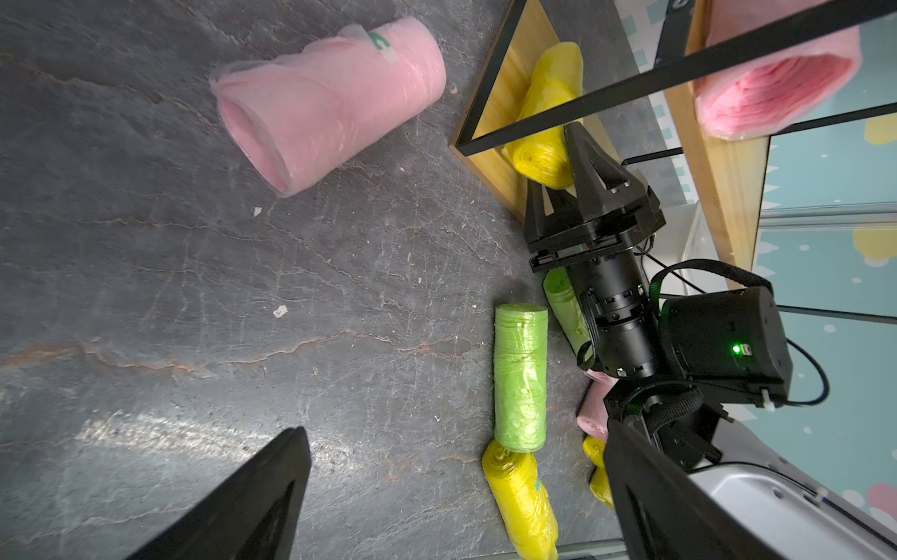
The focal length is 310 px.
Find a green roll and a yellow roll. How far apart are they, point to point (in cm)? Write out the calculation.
Green roll: pixel (521, 321), depth ≈ 29.9 cm
Yellow roll: pixel (512, 471), depth ≈ 30.1 cm
Difference in the image plane ≈ 13.6 cm
Depth difference = 30.1 − 29.9 = 0.2 cm
Straight-line distance = √(difference in the image plane² + depth difference²) = √(13.6² + 0.2²) = 13.6 cm
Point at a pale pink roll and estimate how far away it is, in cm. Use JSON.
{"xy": [593, 411], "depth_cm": 44.0}
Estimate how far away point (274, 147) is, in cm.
15.2
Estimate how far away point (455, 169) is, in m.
0.29
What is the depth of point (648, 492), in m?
0.07
